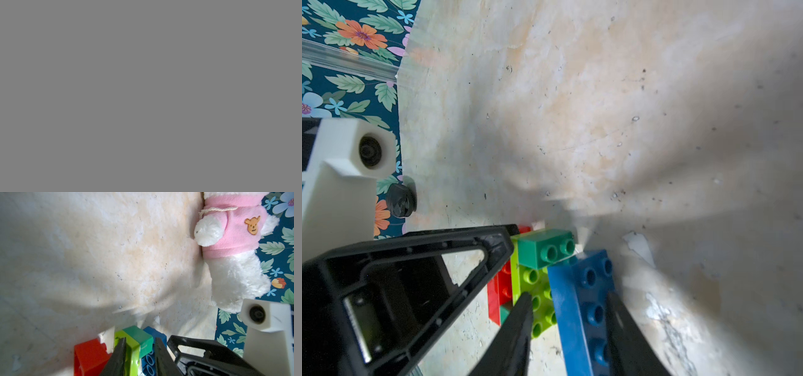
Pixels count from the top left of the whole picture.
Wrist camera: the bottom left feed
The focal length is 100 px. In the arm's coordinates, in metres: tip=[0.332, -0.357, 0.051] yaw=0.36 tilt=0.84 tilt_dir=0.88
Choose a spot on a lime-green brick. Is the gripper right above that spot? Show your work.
Lime-green brick: at (135, 349)
Spot straight below the gripper: (141, 342)
Offset right in the picture ≈ -0.007 m
Offset up in the picture ≈ -0.003 m
Picture right, in the arm's axes = (cos(yaw), sin(yaw)) = (cos(0.36), sin(0.36)) = (0.936, 0.352)
Picture up, in the arm's axes = (-sin(yaw), cos(yaw)) = (-0.352, 0.936)
Move = offset right × picture right + offset up × picture up = -0.007 × (0.936, 0.352) + (-0.003) × (-0.352, 0.936) = (-0.005, -0.005) m
Target = tip + move = (0.332, -0.357) + (-0.005, -0.005) = (0.327, -0.362) m
Length of the move = √((-0.005)² + (-0.005)²) = 0.007 m
Lined up (within 0.02 m)? 0.007 < 0.02, so yes
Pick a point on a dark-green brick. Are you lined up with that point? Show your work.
Dark-green brick: at (139, 336)
Spot straight below the gripper: (141, 342)
Offset right in the picture ≈ 0.006 m
Offset up in the picture ≈ -0.001 m
Picture right, in the arm's axes = (cos(yaw), sin(yaw)) = (cos(0.36), sin(0.36)) = (0.936, 0.352)
Picture up, in the arm's axes = (-sin(yaw), cos(yaw)) = (-0.352, 0.936)
Move = offset right × picture right + offset up × picture up = 0.006 × (0.936, 0.352) + (-0.001) × (-0.352, 0.936) = (0.006, 0.001) m
Target = tip + move = (0.332, -0.357) + (0.006, 0.001) = (0.338, -0.356) m
Length of the move = √(0.006² + 0.001²) = 0.006 m
Lined up (within 0.02 m)? 0.006 < 0.02, so yes
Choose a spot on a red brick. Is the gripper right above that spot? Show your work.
Red brick: at (89, 354)
Spot straight below the gripper: (141, 342)
Offset right in the picture ≈ -0.040 m
Offset up in the picture ≈ 0.000 m
Picture right, in the arm's axes = (cos(yaw), sin(yaw)) = (cos(0.36), sin(0.36)) = (0.936, 0.352)
Picture up, in the arm's axes = (-sin(yaw), cos(yaw)) = (-0.352, 0.936)
Move = offset right × picture right + offset up × picture up = -0.040 × (0.936, 0.352) + 0.000 × (-0.352, 0.936) = (-0.037, -0.014) m
Target = tip + move = (0.332, -0.357) + (-0.037, -0.014) = (0.295, -0.371) m
Length of the move = √((-0.037)² + (-0.014)²) = 0.040 m
Lined up (within 0.02 m)? 0.040 ≥ 0.02, so no
